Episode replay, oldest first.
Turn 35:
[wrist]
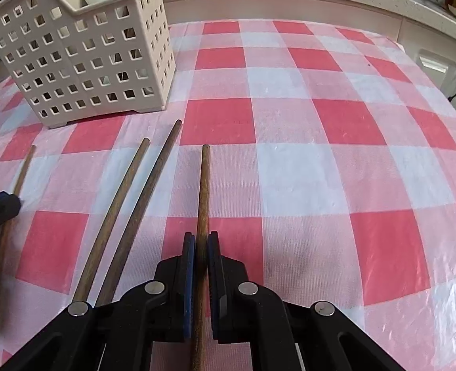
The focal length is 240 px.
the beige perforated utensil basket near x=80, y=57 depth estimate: 145 millimetres.
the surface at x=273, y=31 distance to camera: 305 millimetres.
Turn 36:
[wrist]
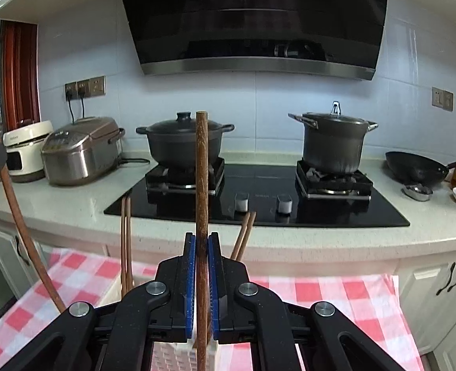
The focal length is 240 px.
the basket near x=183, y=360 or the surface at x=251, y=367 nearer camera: The basket near x=183, y=360.
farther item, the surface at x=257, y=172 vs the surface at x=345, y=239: The surface at x=257, y=172.
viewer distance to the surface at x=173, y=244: 481 millimetres.
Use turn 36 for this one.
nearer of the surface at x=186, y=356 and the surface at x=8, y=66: The surface at x=186, y=356.
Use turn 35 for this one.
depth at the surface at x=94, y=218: 144 millimetres.
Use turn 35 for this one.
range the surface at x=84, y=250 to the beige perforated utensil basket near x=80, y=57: 144 millimetres.
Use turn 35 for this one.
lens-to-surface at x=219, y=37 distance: 295 millimetres.
